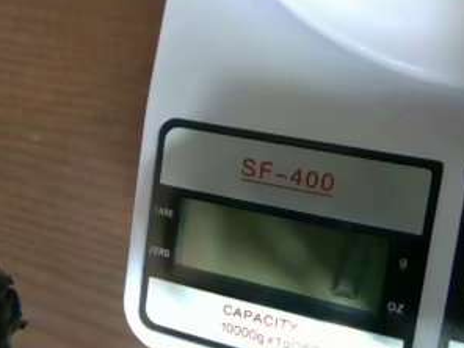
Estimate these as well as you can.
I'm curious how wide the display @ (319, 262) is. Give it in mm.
Around 17 millimetres

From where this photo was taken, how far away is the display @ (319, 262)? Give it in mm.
Around 121 millimetres

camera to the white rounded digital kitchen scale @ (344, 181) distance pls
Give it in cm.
Around 11.8 centimetres

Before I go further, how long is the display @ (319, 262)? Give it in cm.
Around 5.1 centimetres

